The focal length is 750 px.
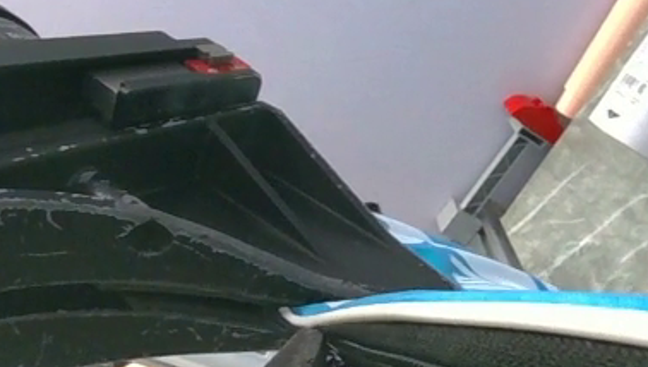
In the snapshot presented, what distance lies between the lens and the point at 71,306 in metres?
0.161

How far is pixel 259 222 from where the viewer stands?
187mm

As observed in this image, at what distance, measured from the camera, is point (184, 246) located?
161mm

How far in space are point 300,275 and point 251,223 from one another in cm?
2.3

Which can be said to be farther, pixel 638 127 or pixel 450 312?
pixel 638 127

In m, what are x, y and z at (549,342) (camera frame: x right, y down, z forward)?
(0.029, 0.020, 0.092)

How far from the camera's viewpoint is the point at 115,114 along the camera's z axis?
0.567 ft

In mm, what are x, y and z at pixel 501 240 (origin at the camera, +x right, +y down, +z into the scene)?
(167, 54, 685)

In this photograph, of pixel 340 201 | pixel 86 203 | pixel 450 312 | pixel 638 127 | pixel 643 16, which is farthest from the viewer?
pixel 643 16

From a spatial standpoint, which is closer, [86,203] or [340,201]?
[86,203]

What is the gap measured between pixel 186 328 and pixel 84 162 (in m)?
0.043

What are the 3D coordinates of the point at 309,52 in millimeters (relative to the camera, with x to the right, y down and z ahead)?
(-11, -116, 685)

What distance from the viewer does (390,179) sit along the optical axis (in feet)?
2.438

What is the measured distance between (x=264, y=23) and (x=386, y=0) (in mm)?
108

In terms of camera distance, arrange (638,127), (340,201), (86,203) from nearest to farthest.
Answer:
(86,203), (340,201), (638,127)

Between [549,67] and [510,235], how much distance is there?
0.534ft

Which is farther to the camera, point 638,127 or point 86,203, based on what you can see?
point 638,127

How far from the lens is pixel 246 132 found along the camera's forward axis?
20.2 centimetres

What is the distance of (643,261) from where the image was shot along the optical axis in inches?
19.36

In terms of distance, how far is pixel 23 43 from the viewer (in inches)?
6.57

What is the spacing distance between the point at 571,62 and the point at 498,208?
15.4 centimetres

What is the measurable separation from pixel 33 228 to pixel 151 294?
32 millimetres

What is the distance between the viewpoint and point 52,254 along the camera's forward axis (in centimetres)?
15.0
